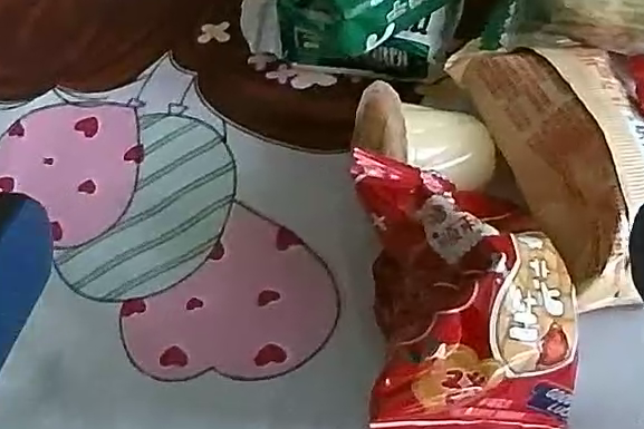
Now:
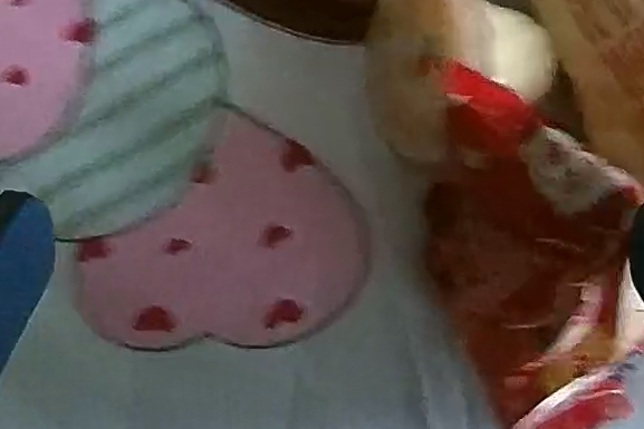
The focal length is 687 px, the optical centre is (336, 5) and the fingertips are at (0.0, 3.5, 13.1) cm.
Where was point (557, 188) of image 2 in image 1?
[440, 241]
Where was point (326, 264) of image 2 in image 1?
[304, 319]
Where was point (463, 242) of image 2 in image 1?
[409, 297]
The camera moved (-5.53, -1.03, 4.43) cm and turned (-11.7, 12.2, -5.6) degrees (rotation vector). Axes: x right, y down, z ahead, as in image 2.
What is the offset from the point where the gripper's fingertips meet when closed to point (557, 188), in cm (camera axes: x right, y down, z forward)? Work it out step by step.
In image 1: (440, 241)
Lens distortion: significant, but it mostly cancels in the depth
With the camera's turn undone = (440, 241) rotated by (11.7, -12.2, 5.6) degrees = (276, 93)
Parallax in x = 276 - 557 = -281 px
Pixels from centre = 276 - 336 = -60 px
Depth = (focal length * move right - pixels from centre * move ahead) / parallax = (687 * (-5.53) - (-60) * 4.43) / (-281) = (-3799.11 - (-265.8)) / (-281) = -3533.31 / (-281) = 12.6 cm
Right of the camera ~ 4.3 cm
Down from the camera ~ 3.6 cm
Offset = (right, down, depth) - fingertips = (4.3, 3.6, 12.6) - (0.0, 3.5, 13.1) = (4.3, 0.1, -0.5) cm
Between the fingers? maybe
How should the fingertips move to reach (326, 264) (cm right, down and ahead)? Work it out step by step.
In image 1: (304, 319)
Lens distortion: significant, but it mostly cancels in the depth
With the camera's turn undone = (304, 319) rotated by (11.7, -12.2, 5.6) degrees = (137, 158)
Parallax in x = 137 - 326 = -189 px
Pixels from centre = 137 - 336 = -199 px
Depth = (focal length * move right - pixels from centre * move ahead) / parallax = (687 * (-5.53) - (-199) * 4.43) / (-189) = (-3799.11 - (-881.57)) / (-189) = -2917.54 / (-189) = 15.4 cm
Right of the camera ~ -0.2 cm
Down from the camera ~ 6.1 cm
Offset = (right, down, depth) - fingertips = (-0.2, 6.1, 15.4) - (0.0, 3.5, 13.1) = (-0.2, 2.6, 2.3) cm
Between the fingers? no
